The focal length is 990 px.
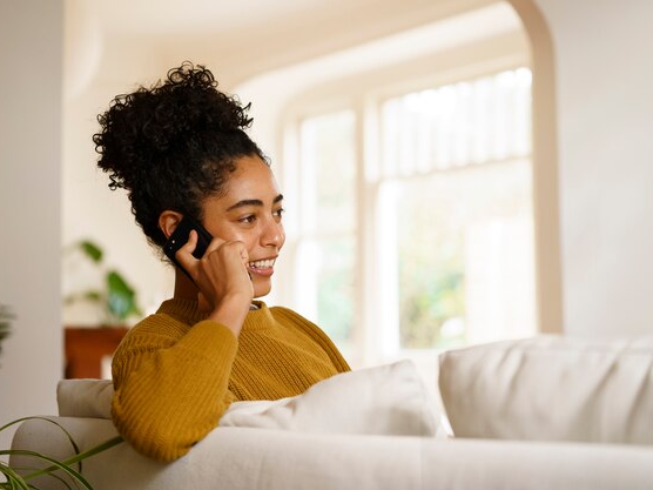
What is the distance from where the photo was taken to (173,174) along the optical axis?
1.89 meters

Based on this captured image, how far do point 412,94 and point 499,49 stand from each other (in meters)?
0.94

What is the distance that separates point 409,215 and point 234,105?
6.22 metres

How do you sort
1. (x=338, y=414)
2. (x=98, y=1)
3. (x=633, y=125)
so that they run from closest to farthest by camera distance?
(x=338, y=414) → (x=633, y=125) → (x=98, y=1)

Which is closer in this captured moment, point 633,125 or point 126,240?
point 633,125

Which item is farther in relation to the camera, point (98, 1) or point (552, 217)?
point (98, 1)

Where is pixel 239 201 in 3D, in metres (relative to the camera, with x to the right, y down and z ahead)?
(-0.17, -0.08, 1.87)

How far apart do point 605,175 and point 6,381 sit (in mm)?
2703

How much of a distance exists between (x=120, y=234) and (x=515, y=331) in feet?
11.0

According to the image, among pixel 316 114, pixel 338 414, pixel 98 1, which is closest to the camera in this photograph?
pixel 338 414

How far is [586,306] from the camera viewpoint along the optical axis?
14.5 feet

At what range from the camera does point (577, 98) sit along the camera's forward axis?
452 cm

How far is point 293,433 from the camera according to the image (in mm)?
1167

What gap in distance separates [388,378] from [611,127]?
11.6 ft

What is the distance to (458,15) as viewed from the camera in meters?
6.75

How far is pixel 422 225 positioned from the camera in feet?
26.6

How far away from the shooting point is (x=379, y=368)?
123cm

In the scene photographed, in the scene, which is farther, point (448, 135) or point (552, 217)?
point (448, 135)

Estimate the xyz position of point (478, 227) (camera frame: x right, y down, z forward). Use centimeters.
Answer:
(119, -14, 779)

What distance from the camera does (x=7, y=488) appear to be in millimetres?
1276

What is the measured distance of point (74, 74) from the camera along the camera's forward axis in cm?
658

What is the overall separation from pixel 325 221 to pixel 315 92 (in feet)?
3.71

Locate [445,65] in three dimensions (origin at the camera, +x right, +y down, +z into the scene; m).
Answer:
(0.91, -1.37, 7.59)
